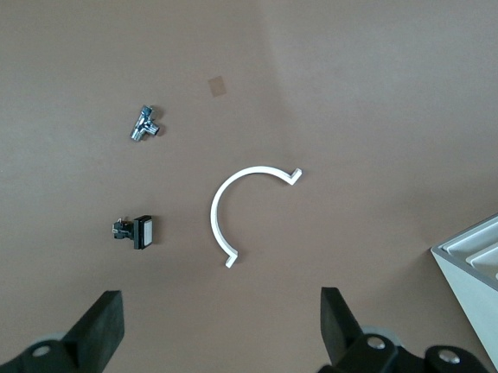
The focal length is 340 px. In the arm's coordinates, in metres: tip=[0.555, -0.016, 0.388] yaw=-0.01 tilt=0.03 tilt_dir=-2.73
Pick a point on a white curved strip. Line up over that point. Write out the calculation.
White curved strip: pixel (290, 179)
Going straight down, the gripper lands at: (246, 183)
Offset right in the picture ≈ 0.071 m
Offset up in the picture ≈ 0.008 m
Picture right, in the arm's axes = (cos(yaw), sin(yaw)) = (cos(-0.01), sin(-0.01)) = (1.000, -0.010)
Picture up, in the arm's axes = (-sin(yaw), cos(yaw)) = (0.010, 1.000)
Move = offset right · picture right + offset up · picture up = 0.071 · (1.000, -0.010) + 0.008 · (0.010, 1.000) = (0.071, 0.007) m
New position = tip + move = (0.555, -0.016) + (0.071, 0.007) = (0.626, -0.009) m
Distance to move = √(0.071² + 0.007²) = 0.071 m
Lined up to begin with (within 0.02 m)? 0.071 ≥ 0.02, so no
